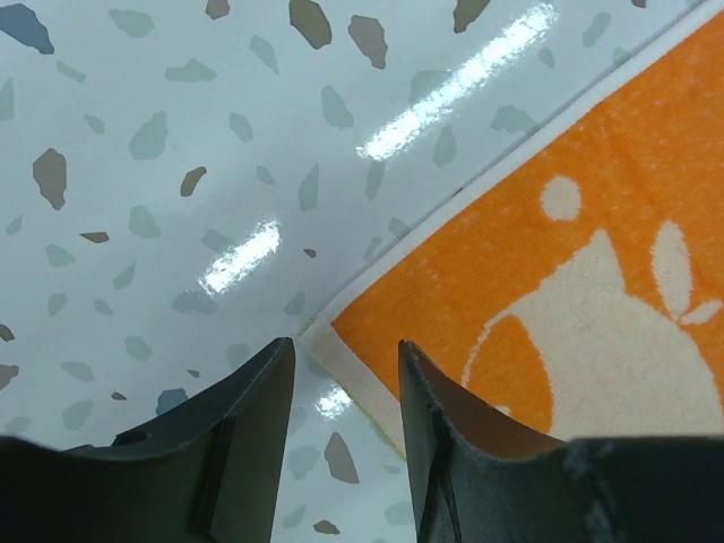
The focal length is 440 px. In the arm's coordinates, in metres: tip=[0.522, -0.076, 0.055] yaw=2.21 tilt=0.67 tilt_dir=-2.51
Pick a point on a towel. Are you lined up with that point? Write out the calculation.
Towel: pixel (559, 289)
Spot straight below the gripper: (347, 317)
Gap right in the picture ≈ 0.090 m
Gap up in the picture ≈ 0.013 m
Picture right, in the arm's axes = (cos(yaw), sin(yaw)) = (cos(2.21), sin(2.21)) = (-0.597, 0.803)
Picture up, in the arm's axes = (-sin(yaw), cos(yaw)) = (-0.803, -0.597)
Move = gap right × picture right + gap up × picture up = 0.090 × (-0.597, 0.803) + 0.013 × (-0.803, -0.597) = (-0.064, 0.065) m
Target = tip + move = (0.522, -0.076) + (-0.064, 0.065) = (0.458, -0.011) m
Distance to move = √((-0.064)² + 0.065²) = 0.091 m
Lined up (within 0.02 m)? 0.091 ≥ 0.02, so no
